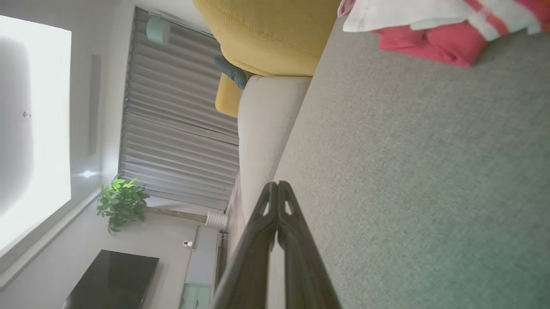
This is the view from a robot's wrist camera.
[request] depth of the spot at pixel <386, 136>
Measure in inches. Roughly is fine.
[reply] 7 inches.
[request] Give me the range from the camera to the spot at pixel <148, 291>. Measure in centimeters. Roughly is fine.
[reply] 241 centimeters.
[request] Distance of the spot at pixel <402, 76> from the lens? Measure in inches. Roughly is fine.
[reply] 7 inches.
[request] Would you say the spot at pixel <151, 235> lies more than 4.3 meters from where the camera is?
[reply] No.
